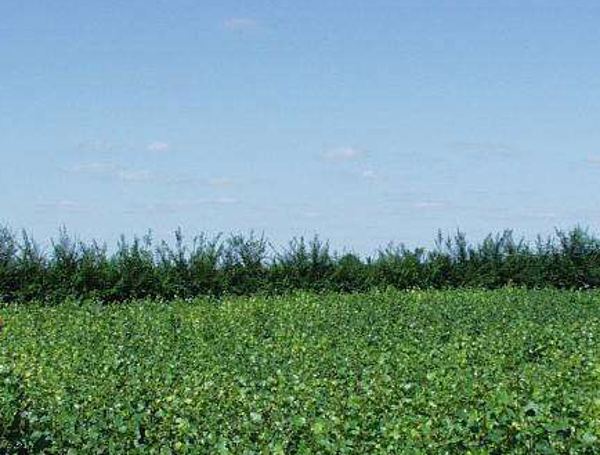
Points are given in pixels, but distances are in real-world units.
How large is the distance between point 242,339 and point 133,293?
14677 mm

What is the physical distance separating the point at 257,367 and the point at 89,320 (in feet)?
22.4

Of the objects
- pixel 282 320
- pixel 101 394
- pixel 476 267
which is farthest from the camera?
pixel 476 267

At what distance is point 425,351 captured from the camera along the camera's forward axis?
397 inches

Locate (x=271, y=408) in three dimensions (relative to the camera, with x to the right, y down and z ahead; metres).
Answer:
(-0.16, 1.05, 6.24)

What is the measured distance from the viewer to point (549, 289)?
84.7 ft

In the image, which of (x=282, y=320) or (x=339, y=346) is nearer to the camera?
(x=339, y=346)

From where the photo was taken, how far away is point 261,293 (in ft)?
89.9

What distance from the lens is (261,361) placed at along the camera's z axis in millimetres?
9671

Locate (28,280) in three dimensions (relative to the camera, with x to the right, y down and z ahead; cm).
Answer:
(-631, 122, 2487)

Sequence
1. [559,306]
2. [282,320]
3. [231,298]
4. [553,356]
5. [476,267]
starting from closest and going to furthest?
[553,356] → [282,320] → [559,306] → [231,298] → [476,267]

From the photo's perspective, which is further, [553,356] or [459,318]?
[459,318]

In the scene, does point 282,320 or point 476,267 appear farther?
point 476,267

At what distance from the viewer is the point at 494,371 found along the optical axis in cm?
829

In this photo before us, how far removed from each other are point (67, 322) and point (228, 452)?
9835 mm

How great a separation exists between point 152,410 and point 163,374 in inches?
60.3

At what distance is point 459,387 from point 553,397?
0.82m

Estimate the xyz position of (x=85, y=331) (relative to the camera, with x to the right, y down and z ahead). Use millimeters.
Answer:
(-2714, 1307, 13500)

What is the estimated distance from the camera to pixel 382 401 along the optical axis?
6.62 meters

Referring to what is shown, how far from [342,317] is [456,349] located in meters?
5.89

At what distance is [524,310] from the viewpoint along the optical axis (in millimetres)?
17578

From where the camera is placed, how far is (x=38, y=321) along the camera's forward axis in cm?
1560

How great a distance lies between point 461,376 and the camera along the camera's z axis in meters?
7.70
